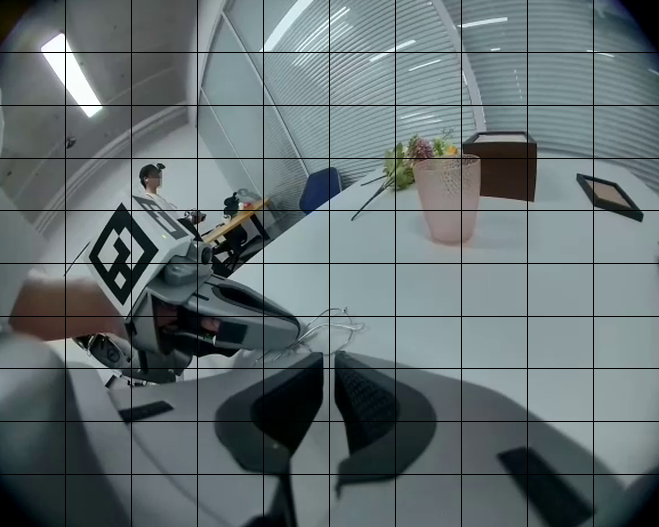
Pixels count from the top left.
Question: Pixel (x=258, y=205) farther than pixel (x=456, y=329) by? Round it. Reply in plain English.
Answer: Pixel (x=258, y=205) is 152 cm farther back.

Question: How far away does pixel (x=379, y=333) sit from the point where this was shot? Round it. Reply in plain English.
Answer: I'd say 15 cm.

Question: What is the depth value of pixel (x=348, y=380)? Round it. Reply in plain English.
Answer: Roughly 8 cm.

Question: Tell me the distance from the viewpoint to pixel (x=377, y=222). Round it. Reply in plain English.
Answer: That's 32 cm.

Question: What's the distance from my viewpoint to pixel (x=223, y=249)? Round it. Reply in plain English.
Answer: Close to 223 cm.

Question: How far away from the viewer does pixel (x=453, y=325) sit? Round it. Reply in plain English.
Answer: About 12 cm from the camera.

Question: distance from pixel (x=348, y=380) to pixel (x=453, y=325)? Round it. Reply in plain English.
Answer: Roughly 10 cm.

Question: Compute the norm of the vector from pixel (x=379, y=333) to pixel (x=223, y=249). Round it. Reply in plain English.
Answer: 261 cm or so.

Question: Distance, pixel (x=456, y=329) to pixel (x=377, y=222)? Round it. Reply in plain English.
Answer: Straight line: 24 cm.

